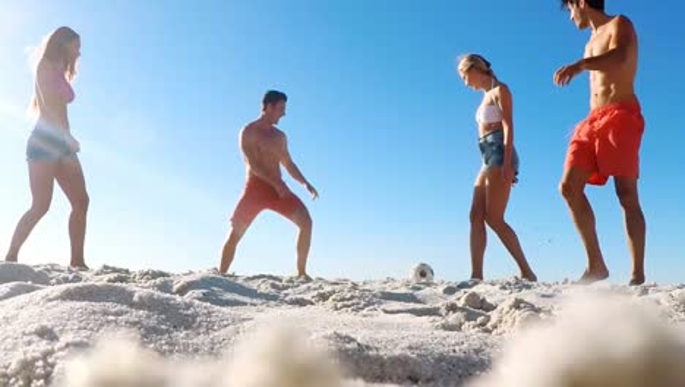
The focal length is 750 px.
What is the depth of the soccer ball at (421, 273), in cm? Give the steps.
Edges: (411, 275), (434, 275)
True size: about 24.8 cm
Size in the image = 434 - 411 = 23 px
Depth = focal length * true size / size in the image = 750 * 24.8 / 23 = 808.7 cm
